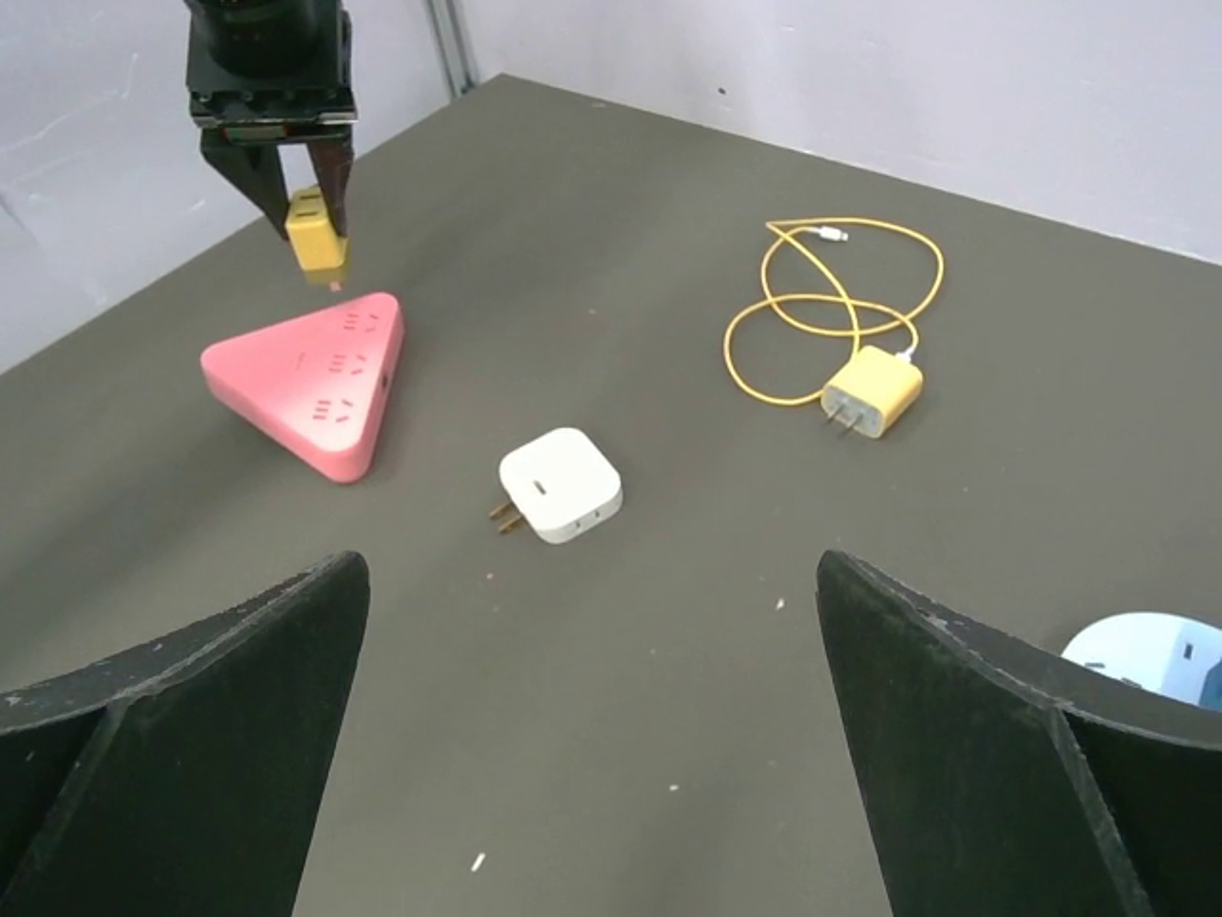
Operator: Suppose the plug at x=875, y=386 gets packed so it sits right over the white adapter. In the photo, does the plug move left or right?
Robot: left
Operator: With the camera turning leftward, would whatever is at the centre of the current view leave the shot later or earlier than the plug?
Robot: later
